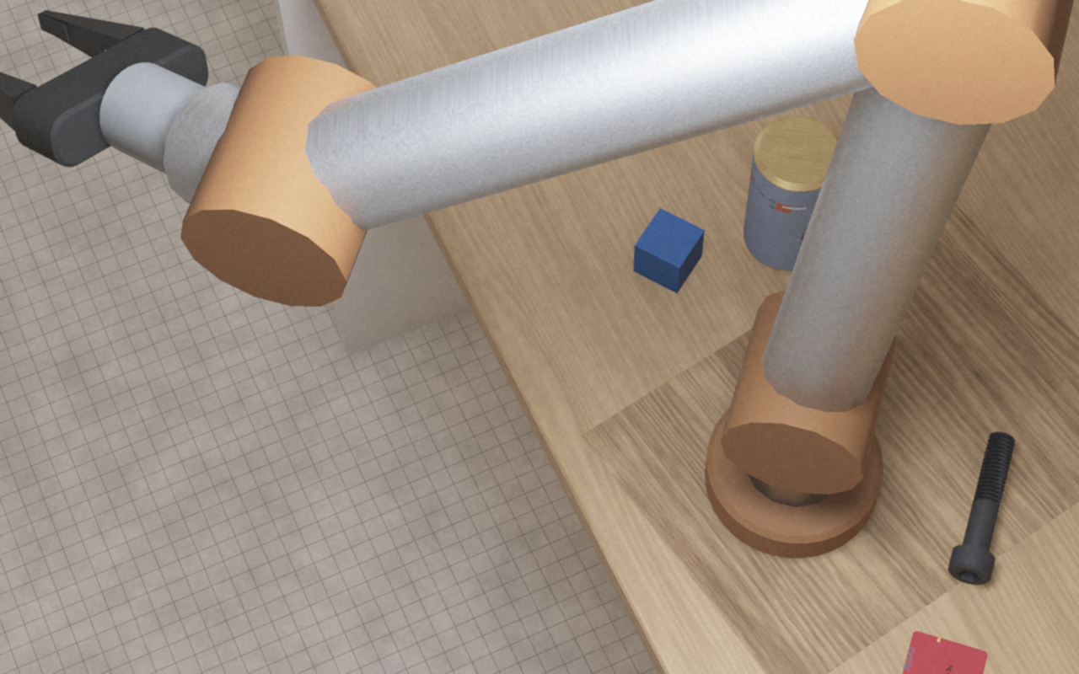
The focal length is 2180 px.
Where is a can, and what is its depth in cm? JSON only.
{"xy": [786, 187], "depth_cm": 158.5}
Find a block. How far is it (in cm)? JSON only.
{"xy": [668, 250], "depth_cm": 165.3}
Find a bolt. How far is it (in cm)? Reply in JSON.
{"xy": [983, 514], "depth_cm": 156.0}
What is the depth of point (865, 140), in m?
1.162
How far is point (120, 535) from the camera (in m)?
2.470
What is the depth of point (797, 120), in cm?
160.9
